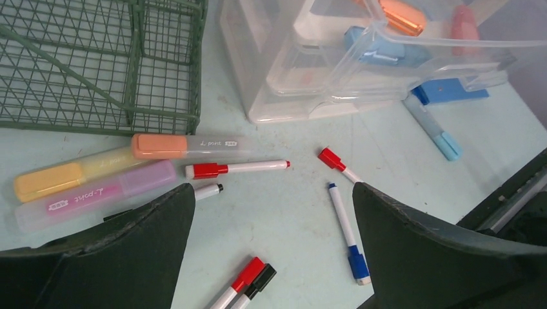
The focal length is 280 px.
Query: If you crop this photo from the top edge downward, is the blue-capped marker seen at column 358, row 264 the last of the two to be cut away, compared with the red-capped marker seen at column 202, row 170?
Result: yes
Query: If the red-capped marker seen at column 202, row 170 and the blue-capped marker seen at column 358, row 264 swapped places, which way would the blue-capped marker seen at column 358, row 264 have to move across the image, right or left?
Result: left
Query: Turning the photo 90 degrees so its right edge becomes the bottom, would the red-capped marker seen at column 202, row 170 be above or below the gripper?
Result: above
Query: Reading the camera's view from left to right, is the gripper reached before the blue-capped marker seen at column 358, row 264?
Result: yes
